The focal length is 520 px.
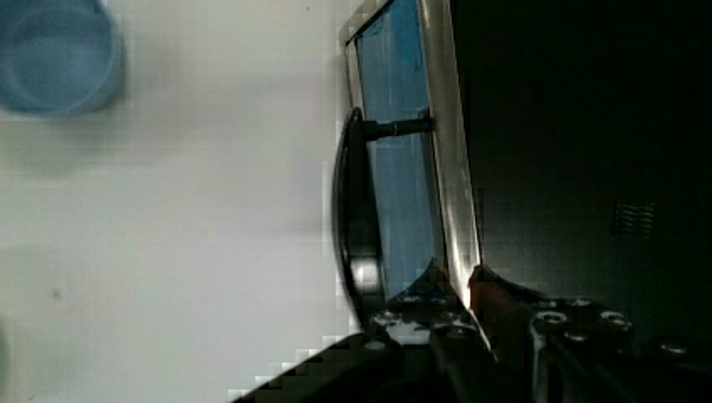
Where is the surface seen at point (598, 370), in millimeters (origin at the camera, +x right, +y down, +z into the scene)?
(41, 31, 91)

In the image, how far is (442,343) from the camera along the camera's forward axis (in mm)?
107

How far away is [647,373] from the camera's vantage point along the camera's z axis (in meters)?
0.088

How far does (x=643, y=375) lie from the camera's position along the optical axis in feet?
0.285

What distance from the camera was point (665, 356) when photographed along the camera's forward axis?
0.103 meters

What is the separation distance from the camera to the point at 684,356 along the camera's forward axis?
4.10 inches

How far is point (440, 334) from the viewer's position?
0.365 ft

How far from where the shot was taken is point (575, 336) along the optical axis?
0.111 meters

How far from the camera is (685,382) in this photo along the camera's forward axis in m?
0.094

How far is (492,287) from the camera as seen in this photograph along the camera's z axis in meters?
0.150
